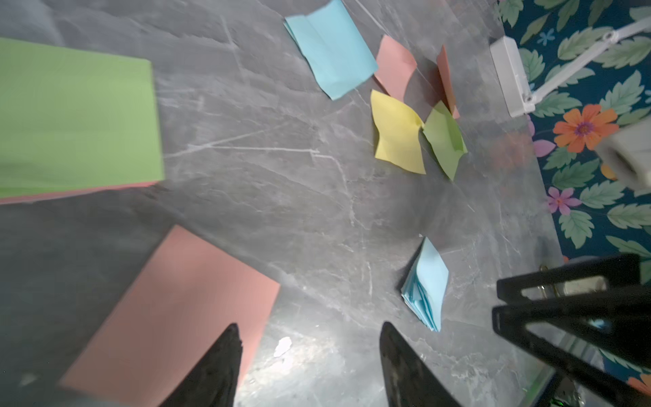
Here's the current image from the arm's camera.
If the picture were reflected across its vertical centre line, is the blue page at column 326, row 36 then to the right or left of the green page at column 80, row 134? Left
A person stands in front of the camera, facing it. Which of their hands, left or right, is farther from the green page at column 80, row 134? Left
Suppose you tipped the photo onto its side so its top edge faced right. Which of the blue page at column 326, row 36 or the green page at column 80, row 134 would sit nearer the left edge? The green page
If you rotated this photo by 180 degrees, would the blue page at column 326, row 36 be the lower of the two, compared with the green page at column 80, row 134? Yes
